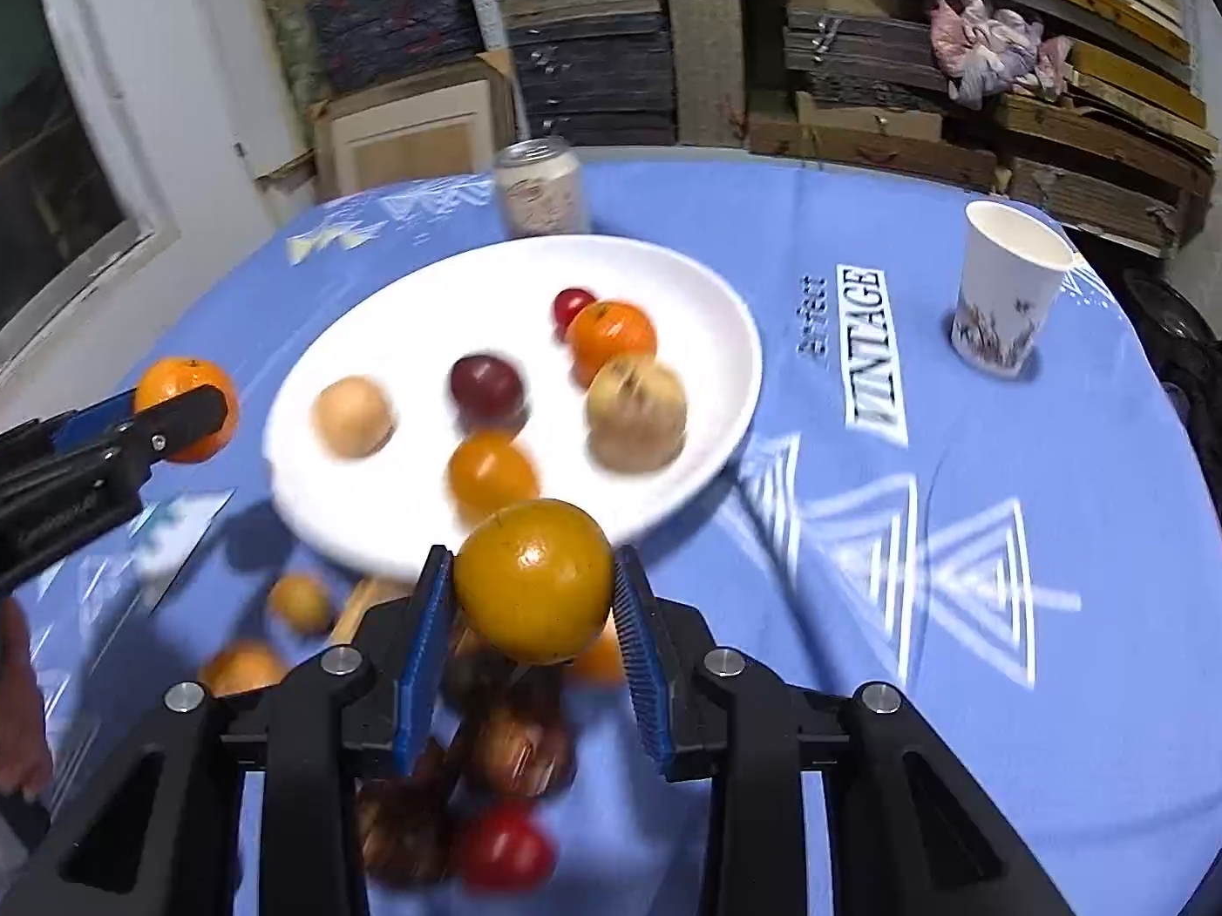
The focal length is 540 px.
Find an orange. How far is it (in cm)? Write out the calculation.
Location: (607, 331)
Endpoints: (573, 353), (648, 317)
Apparent span = √((648 - 573)² + (353 - 317)²) = 83 px
Physical span ≈ 4.0 cm
Depth = focal length · physical span / apparent span = 540 · 4.0 / 83 = 26.0 cm
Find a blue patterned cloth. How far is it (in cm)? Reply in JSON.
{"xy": [989, 528], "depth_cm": 16.8}
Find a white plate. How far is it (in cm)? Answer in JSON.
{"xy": [374, 512], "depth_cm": 24.1}
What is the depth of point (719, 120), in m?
1.07
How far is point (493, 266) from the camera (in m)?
0.35
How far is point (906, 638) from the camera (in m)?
0.15
